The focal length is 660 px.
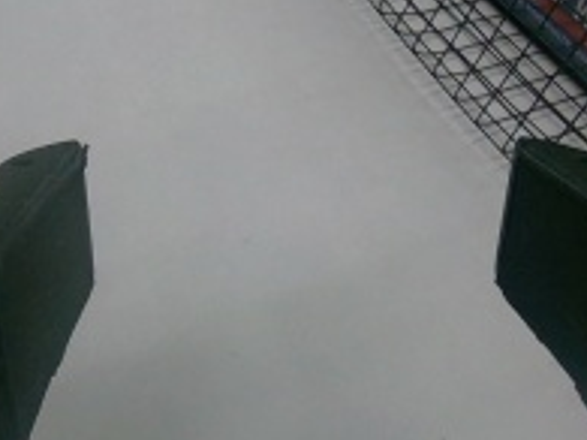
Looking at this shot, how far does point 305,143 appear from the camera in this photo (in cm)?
22.5

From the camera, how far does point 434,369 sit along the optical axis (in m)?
0.181

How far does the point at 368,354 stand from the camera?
180mm

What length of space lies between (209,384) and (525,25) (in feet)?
0.679

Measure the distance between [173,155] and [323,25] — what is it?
0.095 m

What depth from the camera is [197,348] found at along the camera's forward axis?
17.3 cm

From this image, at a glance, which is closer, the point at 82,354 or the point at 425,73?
the point at 82,354

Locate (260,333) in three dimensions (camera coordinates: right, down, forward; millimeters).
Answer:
(-9, 31, 179)

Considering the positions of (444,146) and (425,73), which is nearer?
(444,146)

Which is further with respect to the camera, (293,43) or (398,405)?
(293,43)

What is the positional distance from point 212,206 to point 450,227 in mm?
76

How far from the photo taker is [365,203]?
21.3 centimetres

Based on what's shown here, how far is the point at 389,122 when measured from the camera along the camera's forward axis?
0.782ft

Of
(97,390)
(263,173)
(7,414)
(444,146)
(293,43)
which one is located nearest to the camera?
(7,414)

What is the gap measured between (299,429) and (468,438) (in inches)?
1.71

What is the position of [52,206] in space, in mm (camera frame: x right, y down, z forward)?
(-32, -2, 85)

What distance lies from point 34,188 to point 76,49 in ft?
0.552

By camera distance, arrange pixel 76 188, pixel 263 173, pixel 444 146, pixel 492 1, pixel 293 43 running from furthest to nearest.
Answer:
pixel 492 1 > pixel 293 43 > pixel 444 146 > pixel 263 173 > pixel 76 188

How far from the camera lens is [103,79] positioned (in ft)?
0.748

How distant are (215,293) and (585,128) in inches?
6.19

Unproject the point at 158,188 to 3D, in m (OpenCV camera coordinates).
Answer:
(-0.043, -0.010, 0.203)

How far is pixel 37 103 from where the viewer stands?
0.217 metres

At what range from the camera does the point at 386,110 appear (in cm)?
24.2
